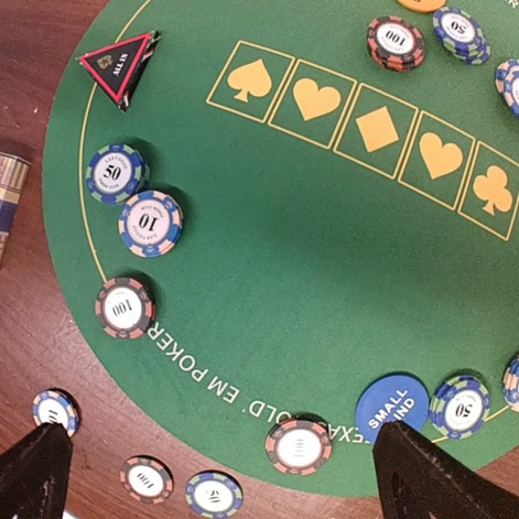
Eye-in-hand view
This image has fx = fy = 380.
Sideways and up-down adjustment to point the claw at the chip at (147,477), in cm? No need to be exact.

It needs 5 centimeters left and 15 centimeters down.

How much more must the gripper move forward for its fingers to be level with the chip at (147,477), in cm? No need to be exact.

The chip at (147,477) is 8 centimeters ahead.

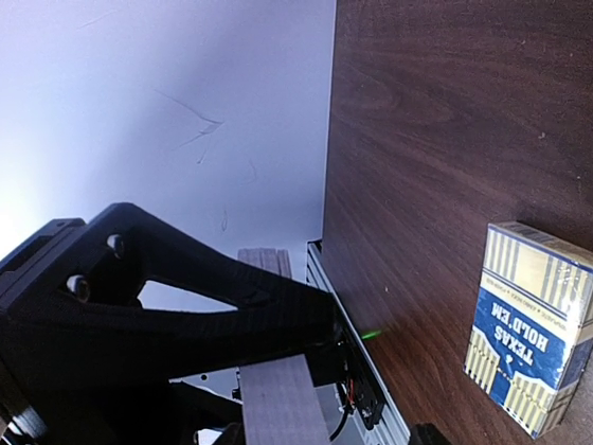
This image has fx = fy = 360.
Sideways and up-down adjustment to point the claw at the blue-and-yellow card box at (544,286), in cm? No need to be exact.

It needs 9 centimeters right and 2 centimeters up.

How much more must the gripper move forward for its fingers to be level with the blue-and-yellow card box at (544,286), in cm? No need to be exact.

The blue-and-yellow card box at (544,286) is 5 centimeters ahead.

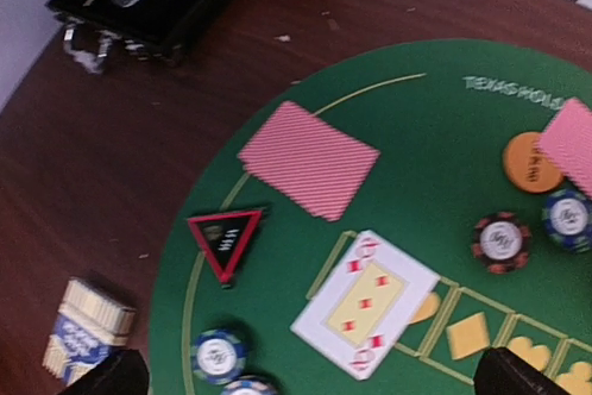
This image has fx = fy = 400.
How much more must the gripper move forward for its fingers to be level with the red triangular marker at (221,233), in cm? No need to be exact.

The red triangular marker at (221,233) is 19 centimeters ahead.

